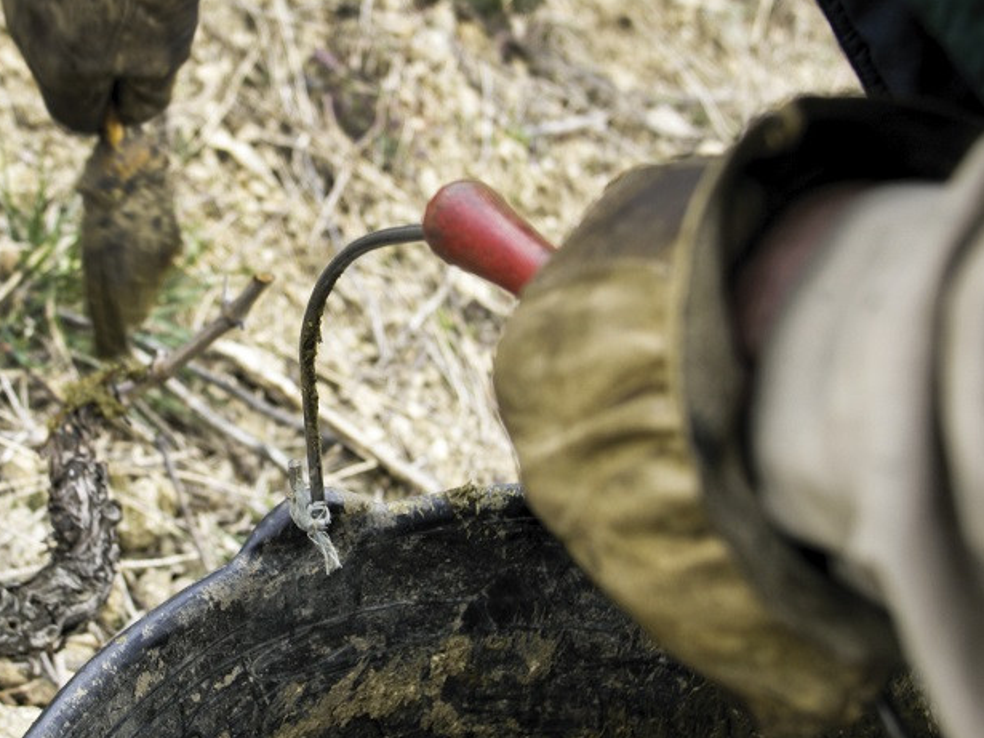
Judge whether the brown leather work glove at (682, 407) lies more than 200 millimeters away from the camera.
(1) No
(2) Yes
(2)

Estimate the camera's range to the spot at (557, 642).
(1) 815 millimeters
(2) 1604 millimeters
(3) 414 millimeters
(1)

How far does the camera sit from the spot at (637, 344)?
(1) 1260 millimeters
(2) 788 millimeters
(3) 2013 millimeters
(4) 493 millimeters
(4)

I wonder if the spot at (445, 554) is further away from the camera than the spot at (751, 12).
(1) Yes
(2) No
(2)

Could you work out the distance between the brown leather work glove at (682, 407) and the spot at (445, 554)?
(1) 500 millimeters
(2) 787 millimeters
(3) 318 millimeters
(3)

